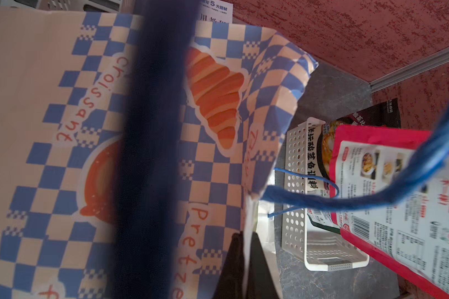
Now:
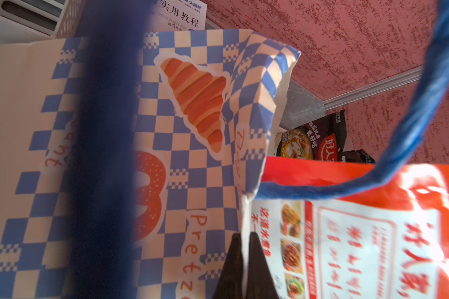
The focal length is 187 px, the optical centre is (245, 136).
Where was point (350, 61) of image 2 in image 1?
[400, 32]
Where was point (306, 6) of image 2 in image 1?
out of view
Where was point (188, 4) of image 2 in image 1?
[214, 7]
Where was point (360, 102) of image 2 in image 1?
[417, 79]
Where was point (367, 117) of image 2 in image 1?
[426, 95]
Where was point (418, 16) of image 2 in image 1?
out of view
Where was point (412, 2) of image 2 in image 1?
out of view
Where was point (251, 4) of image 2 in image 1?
out of view
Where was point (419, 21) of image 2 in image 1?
out of view
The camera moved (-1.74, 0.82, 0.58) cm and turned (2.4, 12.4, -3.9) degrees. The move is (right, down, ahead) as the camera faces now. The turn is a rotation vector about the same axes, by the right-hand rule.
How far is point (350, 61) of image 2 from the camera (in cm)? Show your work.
In image 1: (400, 32)
Lens distortion: small, but non-square pixels can throw off triangulation
Depth: about 65.4 cm
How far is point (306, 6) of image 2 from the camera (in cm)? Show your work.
In image 1: out of view, so can't triangulate
Depth: about 47.7 cm
